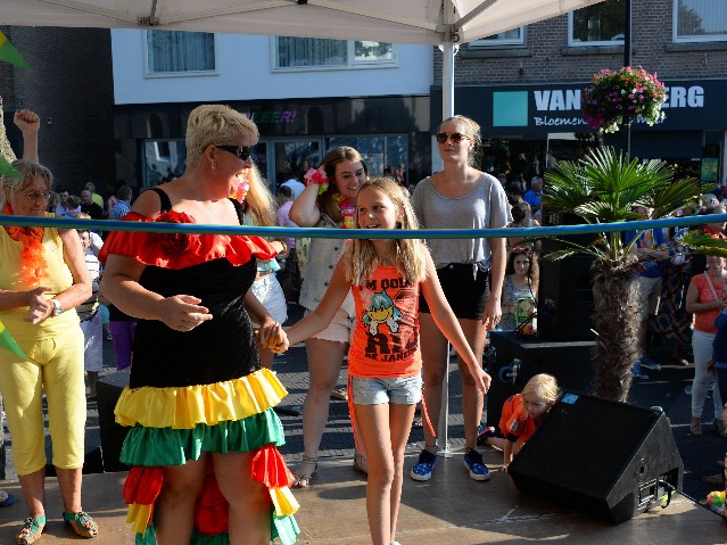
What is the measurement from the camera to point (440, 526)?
14.0 feet

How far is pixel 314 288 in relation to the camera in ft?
16.8

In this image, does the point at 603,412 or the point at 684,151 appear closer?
the point at 603,412

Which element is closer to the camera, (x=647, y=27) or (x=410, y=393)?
(x=410, y=393)

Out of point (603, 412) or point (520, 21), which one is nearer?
point (603, 412)

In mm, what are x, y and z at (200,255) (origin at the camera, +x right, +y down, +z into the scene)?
(-536, -56, 3059)

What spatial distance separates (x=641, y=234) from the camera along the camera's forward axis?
7.21 metres

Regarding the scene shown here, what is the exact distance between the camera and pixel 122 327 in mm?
7735

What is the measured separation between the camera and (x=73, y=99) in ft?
78.4

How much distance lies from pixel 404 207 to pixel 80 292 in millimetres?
1548

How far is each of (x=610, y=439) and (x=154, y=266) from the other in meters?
2.54

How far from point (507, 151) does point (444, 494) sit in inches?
683

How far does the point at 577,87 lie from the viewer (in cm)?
2051

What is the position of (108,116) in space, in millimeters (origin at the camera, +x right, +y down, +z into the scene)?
(-6875, -4202, 25066)

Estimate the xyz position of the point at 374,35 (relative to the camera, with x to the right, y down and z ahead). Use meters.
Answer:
(0.07, -1.50, 5.94)

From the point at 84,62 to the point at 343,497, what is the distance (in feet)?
72.1

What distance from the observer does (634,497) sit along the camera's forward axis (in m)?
4.34

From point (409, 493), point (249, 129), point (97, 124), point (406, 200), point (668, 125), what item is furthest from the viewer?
point (97, 124)

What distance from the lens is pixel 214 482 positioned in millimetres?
3306

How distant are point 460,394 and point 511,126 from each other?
42.6 ft

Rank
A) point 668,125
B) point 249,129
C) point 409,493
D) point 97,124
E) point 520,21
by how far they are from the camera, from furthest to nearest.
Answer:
point 97,124 > point 668,125 > point 520,21 > point 409,493 > point 249,129

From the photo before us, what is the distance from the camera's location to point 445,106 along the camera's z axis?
227 inches

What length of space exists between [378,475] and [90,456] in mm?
2306
